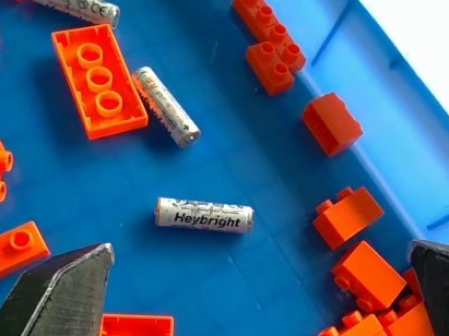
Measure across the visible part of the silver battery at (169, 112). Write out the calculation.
Actual span ~ 4.6 cm
Edges: (137, 69), (192, 142)
Apparent span = sqrt((192 - 137)**2 + (142 - 69)**2) = 91 px
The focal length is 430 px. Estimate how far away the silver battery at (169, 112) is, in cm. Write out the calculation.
Depth = focal length * actual span / apparent span = 430 * 4.6 / 91 = 21.7 cm
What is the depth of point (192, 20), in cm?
25.4
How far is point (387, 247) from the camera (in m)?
0.223
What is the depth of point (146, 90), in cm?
21.3
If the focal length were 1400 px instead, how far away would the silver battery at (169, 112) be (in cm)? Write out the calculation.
Depth = focal length * actual span / apparent span = 1400 * 4.6 / 91 = 70.8 cm
